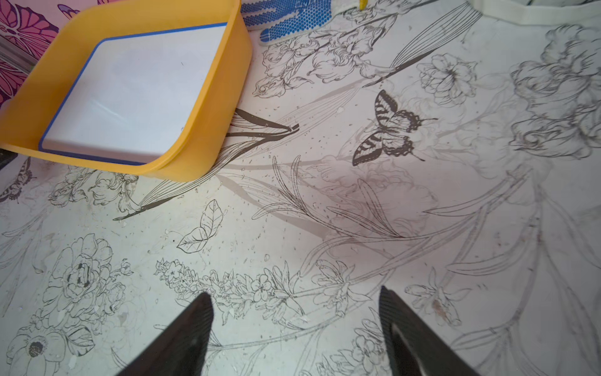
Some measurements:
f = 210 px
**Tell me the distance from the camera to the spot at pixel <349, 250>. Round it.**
20 cm.

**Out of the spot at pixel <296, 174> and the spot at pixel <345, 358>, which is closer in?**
The spot at pixel <345, 358>.

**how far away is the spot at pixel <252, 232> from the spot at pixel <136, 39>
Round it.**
37 cm.

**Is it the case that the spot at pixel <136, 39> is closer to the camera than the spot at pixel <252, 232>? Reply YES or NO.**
NO.

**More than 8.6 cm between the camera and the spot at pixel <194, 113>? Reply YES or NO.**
YES.

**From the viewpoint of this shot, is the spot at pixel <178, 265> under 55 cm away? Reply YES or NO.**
YES.

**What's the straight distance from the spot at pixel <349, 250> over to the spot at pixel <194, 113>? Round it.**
19 cm.

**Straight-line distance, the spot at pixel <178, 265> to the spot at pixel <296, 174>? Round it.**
16 cm.

